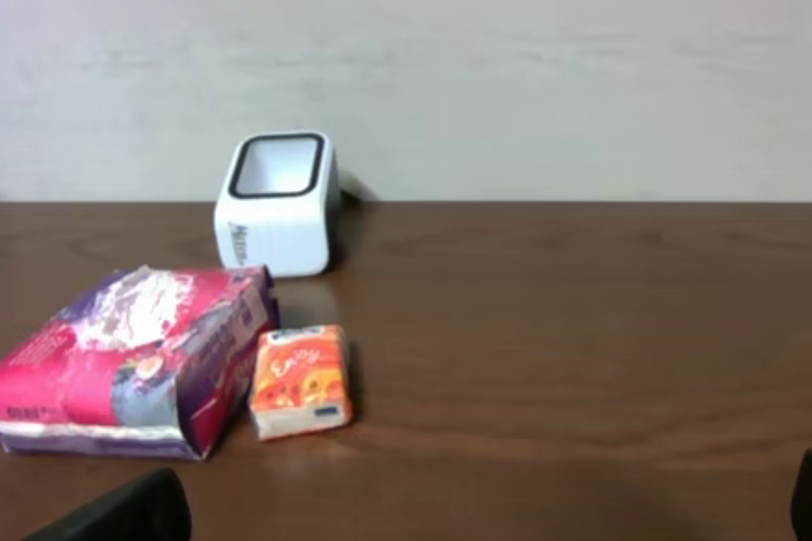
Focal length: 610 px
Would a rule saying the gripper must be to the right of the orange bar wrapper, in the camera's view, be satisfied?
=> yes
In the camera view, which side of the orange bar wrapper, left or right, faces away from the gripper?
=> left
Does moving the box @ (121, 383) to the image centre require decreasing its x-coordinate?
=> no
